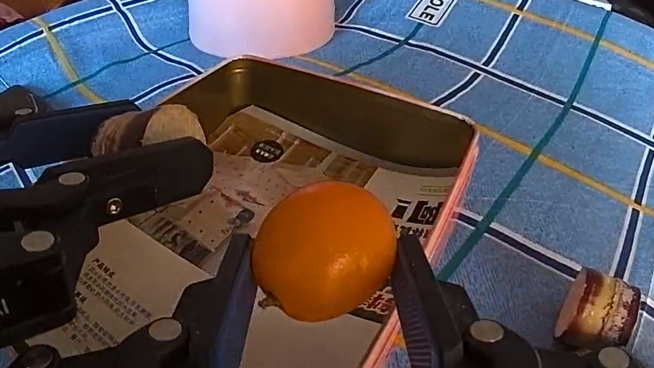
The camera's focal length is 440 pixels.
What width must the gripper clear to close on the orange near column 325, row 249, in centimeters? Roughly 3.4 centimeters
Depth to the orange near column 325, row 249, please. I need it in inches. Roughly 3.9 inches
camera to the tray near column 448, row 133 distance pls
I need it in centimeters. Roughly 21.3 centimeters
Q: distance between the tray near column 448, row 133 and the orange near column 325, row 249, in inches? Roughly 5.2 inches
